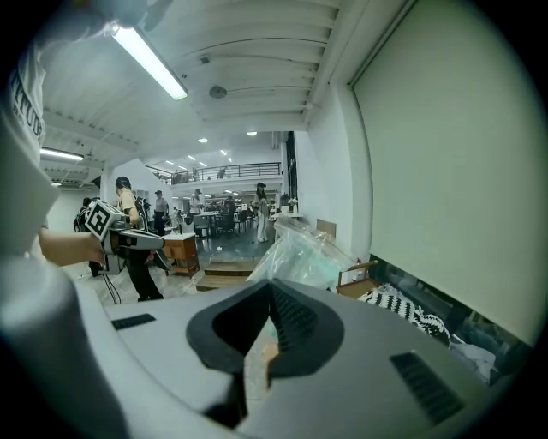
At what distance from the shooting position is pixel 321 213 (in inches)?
76.05

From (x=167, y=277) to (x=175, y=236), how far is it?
83.4 cm

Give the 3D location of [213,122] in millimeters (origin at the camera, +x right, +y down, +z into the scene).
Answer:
(-1111, -1796, 1996)

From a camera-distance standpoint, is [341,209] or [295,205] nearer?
[341,209]

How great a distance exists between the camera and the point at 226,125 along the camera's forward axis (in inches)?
80.12

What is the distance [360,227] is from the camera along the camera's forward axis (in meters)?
1.107

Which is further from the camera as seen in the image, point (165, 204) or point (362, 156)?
point (165, 204)

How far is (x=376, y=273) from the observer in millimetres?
1161

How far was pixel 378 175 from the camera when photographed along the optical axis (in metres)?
0.951

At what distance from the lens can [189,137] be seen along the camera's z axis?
7.014 ft

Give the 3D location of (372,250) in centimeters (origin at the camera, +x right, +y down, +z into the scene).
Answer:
(97.1, 31.8, 106.7)

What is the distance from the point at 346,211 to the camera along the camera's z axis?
3.994 feet

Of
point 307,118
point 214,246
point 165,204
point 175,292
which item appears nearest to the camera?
point 175,292

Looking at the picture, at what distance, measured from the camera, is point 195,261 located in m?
2.262

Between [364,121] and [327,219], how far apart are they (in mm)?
1246

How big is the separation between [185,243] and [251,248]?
1.455 metres

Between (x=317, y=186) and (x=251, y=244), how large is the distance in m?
2.106
